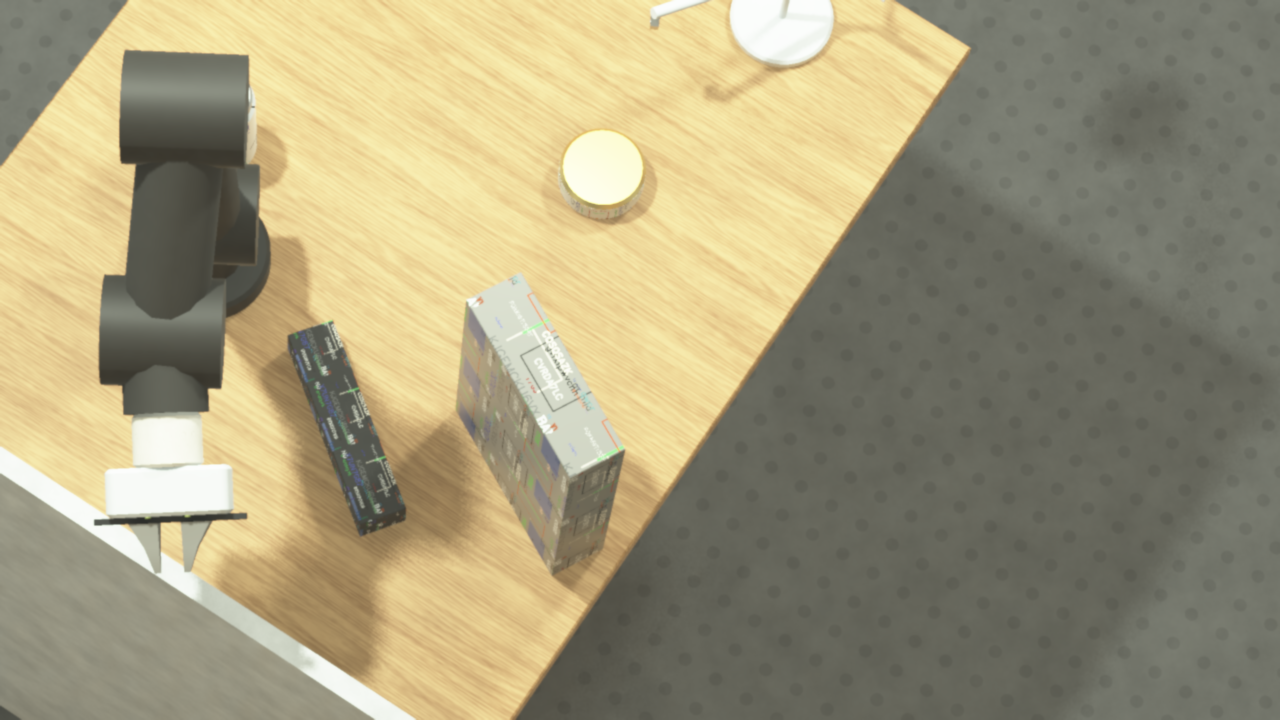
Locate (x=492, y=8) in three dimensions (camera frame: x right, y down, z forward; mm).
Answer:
(-147, -350, 4232)

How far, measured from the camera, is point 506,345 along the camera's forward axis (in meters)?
3.782

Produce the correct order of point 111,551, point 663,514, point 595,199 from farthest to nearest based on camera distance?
point 663,514, point 595,199, point 111,551

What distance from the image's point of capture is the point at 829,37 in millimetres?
4239

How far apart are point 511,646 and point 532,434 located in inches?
11.76

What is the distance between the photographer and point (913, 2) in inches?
206.52

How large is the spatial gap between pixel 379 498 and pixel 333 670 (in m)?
0.255

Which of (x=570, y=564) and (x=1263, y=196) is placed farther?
(x=1263, y=196)

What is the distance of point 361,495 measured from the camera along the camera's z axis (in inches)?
158.18

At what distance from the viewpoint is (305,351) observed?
13.318ft

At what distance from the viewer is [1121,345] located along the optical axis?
5121 millimetres

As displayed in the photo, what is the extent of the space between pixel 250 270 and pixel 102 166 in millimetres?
191

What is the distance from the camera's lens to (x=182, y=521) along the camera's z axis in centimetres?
364.4

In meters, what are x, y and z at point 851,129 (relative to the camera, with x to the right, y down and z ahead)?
(0.210, -0.228, 4.218)

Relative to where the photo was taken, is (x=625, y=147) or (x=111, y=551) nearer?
(x=111, y=551)

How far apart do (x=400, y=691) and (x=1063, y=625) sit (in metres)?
1.235

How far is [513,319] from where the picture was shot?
379.1cm
